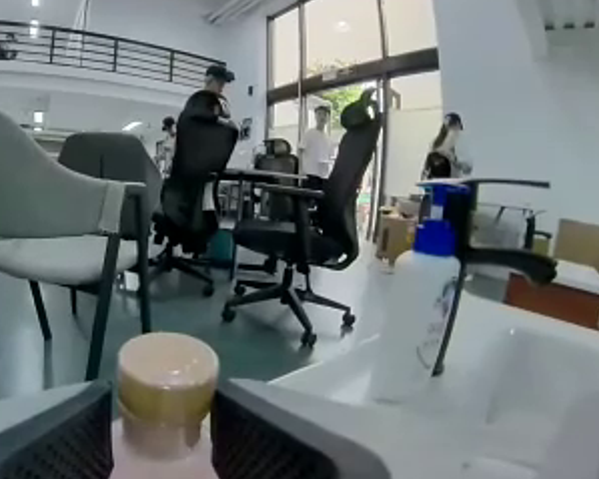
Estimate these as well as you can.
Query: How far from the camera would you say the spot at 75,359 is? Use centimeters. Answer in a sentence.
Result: The camera is separated from the spot at 75,359 by 78.8 cm.
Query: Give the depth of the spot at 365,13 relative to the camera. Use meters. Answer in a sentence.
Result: The distance from the camera to the spot at 365,13 is 4.724 m.
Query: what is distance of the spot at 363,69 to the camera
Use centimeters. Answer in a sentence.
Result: The spot at 363,69 appears at a camera distance of 491.9 cm.
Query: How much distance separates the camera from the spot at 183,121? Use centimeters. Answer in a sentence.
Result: The range from the camera to the spot at 183,121 is 141.8 cm.
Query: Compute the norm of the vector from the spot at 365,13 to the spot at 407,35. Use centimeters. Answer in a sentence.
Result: As the crow flies, the spot at 365,13 to the spot at 407,35 is 91.8 cm.
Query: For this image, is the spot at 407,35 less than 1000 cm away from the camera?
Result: yes
